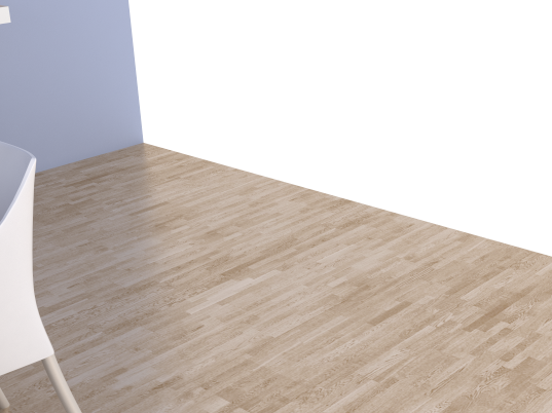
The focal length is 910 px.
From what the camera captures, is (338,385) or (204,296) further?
(204,296)

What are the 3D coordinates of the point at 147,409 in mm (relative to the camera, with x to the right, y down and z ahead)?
(-335, 534, 2432)

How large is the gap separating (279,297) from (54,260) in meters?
0.91

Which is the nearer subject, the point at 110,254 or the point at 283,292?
the point at 283,292

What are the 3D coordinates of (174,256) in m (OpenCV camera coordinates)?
(-0.37, 0.18, 3.38)

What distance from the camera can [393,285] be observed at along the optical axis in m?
3.05

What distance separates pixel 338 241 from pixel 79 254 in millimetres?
958

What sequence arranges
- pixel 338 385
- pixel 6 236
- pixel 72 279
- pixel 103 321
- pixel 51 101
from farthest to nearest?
1. pixel 51 101
2. pixel 72 279
3. pixel 103 321
4. pixel 338 385
5. pixel 6 236

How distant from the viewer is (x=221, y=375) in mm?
2568

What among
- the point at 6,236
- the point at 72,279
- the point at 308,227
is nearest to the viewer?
the point at 6,236

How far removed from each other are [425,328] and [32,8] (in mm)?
2458

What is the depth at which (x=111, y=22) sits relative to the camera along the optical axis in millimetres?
4505

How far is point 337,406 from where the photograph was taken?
2385 millimetres

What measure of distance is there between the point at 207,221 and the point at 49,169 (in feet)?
3.67

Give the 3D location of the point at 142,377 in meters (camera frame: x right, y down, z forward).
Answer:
(-0.37, 0.48, 2.58)

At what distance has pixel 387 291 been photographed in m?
3.01

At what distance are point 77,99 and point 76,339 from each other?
1.92 m

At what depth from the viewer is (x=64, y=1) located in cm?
430

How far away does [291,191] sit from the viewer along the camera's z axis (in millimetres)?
3978

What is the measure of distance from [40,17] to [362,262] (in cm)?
199

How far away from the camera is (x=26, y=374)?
264 centimetres

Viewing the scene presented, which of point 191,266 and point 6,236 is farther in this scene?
point 191,266

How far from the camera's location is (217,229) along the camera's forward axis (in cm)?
360
